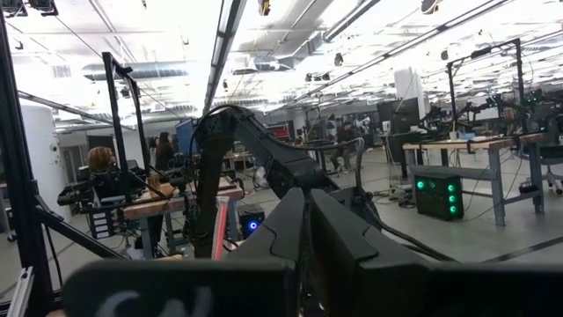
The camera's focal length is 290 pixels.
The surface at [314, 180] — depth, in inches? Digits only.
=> 16.9
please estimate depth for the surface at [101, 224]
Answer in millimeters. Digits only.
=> 1927
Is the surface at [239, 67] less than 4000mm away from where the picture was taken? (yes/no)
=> No
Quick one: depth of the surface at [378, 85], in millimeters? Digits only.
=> 5259
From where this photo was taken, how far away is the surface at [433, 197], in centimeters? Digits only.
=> 304.2
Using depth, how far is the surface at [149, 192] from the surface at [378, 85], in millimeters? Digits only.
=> 4452
